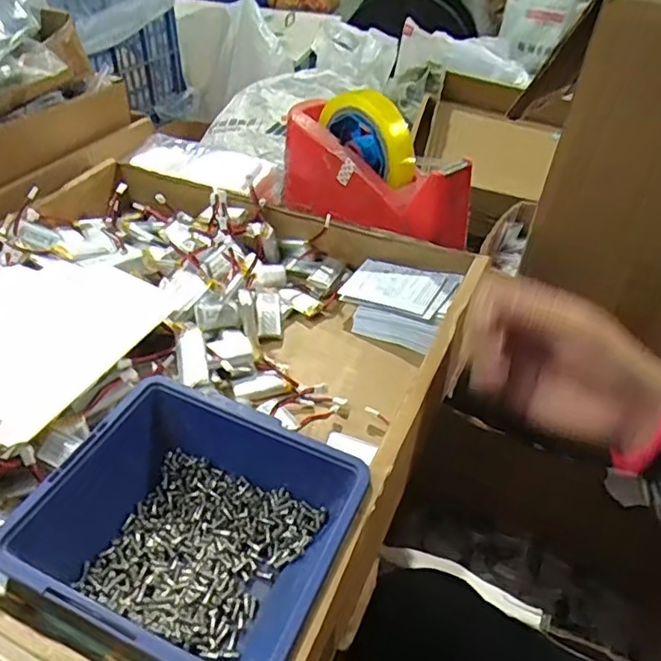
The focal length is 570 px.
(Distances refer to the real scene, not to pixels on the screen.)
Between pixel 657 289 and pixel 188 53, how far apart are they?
176.7 centimetres

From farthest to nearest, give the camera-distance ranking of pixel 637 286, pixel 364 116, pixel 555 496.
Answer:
pixel 555 496
pixel 637 286
pixel 364 116

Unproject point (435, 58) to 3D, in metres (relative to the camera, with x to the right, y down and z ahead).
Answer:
(0.273, -0.708, 1.489)

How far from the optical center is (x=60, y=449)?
0.310 m

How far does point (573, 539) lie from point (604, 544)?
4.9cm

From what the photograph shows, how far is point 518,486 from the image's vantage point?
0.948 meters

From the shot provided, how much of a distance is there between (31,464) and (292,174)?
1.175ft

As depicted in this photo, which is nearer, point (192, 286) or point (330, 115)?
point (192, 286)

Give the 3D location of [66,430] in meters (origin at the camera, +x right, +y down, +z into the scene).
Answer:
(-0.147, 0.055, 0.319)

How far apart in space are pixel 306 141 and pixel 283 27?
2120 mm

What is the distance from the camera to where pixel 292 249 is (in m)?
0.511

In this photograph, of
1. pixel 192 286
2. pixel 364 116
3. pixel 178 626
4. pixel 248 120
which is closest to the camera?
pixel 178 626

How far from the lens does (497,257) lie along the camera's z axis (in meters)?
0.849

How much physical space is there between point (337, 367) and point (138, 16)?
1.428 metres

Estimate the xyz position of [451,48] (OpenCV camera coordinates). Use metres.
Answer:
(0.300, -0.697, 1.415)

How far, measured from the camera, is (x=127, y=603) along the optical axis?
0.926 feet

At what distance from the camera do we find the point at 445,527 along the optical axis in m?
0.999

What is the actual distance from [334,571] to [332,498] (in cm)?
5.4

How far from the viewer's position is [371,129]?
0.491 meters

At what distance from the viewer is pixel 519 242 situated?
93.1 centimetres

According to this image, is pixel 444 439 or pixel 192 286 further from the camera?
pixel 444 439

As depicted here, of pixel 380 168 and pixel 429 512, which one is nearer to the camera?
pixel 380 168

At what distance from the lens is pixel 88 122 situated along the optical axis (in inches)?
22.73
